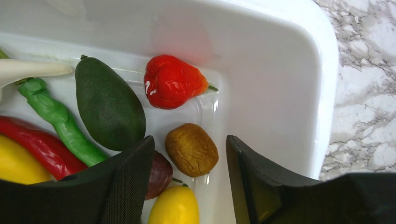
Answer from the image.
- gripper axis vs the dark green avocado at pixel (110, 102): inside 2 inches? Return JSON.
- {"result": false}
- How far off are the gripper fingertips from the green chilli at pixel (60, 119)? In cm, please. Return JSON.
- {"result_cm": 14.7}
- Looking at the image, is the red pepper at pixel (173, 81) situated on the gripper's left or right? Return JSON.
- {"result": "left"}
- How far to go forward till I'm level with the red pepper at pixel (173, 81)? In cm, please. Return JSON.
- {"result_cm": 7.2}
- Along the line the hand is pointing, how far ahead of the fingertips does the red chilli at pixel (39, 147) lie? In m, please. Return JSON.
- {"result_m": 0.021}
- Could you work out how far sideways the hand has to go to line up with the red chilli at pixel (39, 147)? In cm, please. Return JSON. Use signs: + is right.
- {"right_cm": -15.0}
